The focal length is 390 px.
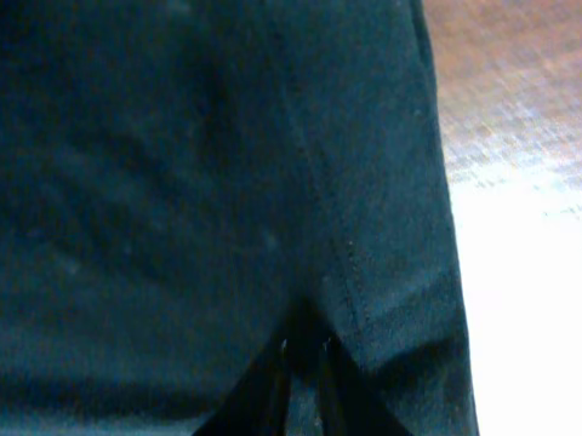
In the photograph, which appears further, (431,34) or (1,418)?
(1,418)

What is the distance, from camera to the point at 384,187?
0.082 meters

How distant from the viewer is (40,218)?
93 millimetres

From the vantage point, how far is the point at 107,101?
3.21 inches

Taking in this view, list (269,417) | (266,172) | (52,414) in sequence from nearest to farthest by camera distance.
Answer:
(269,417) < (266,172) < (52,414)

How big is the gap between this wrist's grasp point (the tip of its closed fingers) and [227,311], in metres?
0.022

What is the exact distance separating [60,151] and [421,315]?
0.090 meters

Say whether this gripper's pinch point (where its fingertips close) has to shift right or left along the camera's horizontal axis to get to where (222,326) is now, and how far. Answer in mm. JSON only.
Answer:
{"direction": "left", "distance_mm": 20}

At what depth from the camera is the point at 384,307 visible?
91mm

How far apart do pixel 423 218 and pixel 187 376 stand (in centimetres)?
7.2

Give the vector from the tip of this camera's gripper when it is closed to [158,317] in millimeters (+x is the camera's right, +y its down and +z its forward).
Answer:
(-36, -10, 4)

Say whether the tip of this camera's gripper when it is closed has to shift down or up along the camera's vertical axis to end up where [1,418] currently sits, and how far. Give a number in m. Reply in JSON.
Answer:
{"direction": "down", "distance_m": 0.020}

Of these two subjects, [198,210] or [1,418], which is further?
[1,418]

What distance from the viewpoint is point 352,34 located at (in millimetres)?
71

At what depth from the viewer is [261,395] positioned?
66 mm

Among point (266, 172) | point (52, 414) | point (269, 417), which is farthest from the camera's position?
point (52, 414)

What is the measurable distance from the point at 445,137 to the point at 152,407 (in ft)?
0.328

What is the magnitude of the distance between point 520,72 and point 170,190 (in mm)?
75

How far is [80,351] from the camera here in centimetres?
10.3

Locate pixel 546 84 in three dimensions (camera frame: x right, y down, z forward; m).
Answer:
(0.049, -0.026, 0.073)

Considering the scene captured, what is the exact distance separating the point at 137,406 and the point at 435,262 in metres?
0.086

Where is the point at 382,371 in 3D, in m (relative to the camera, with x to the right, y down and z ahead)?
(0.023, 0.038, 0.097)

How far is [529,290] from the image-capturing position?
89 mm

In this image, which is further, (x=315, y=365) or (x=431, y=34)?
(x=315, y=365)

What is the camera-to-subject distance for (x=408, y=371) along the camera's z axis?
9.7cm

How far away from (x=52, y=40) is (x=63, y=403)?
0.300 feet

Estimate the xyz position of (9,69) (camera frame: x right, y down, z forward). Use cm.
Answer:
(-5.6, -3.0, 7.9)
